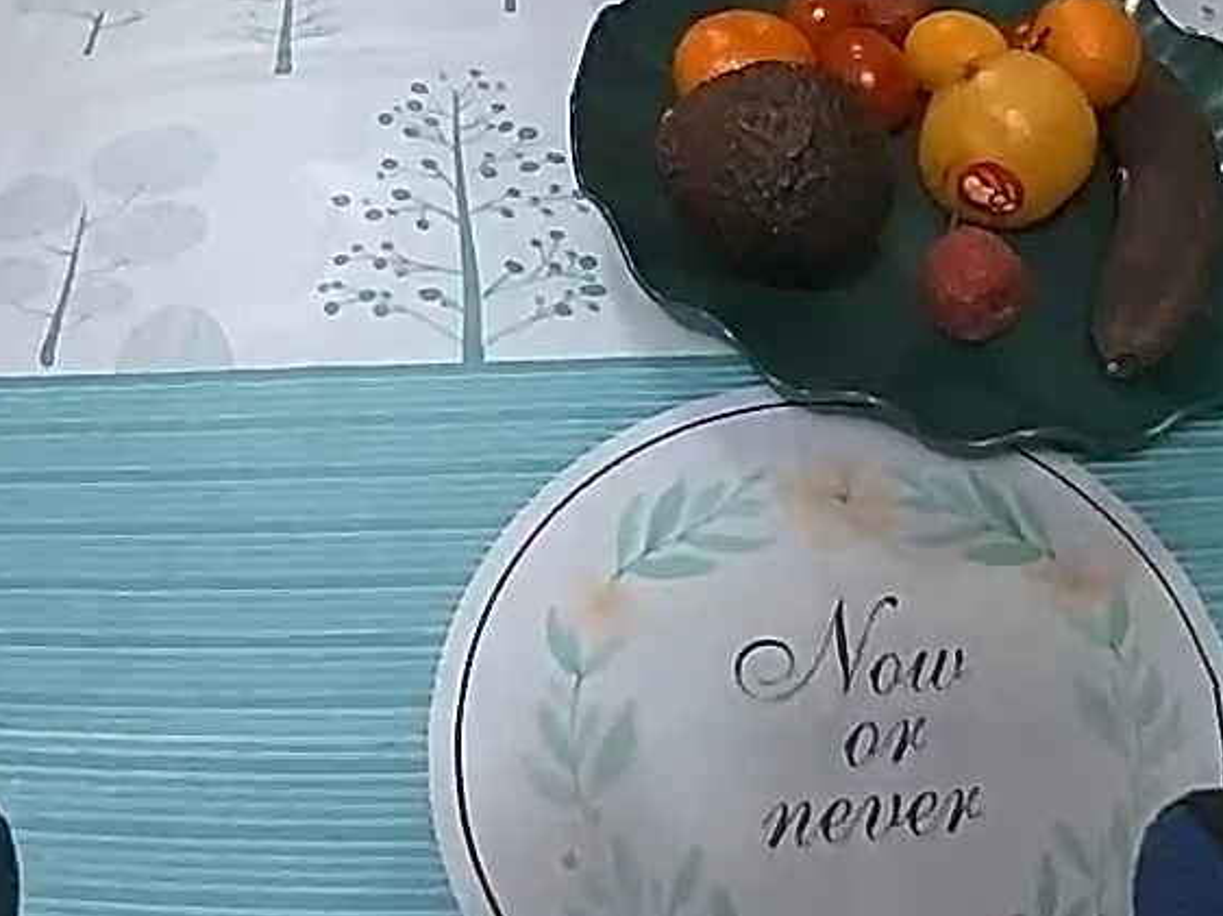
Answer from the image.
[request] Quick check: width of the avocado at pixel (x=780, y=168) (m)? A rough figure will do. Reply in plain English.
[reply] Close to 0.06 m.
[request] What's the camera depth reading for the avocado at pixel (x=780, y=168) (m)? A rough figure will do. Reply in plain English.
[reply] That's 0.35 m.
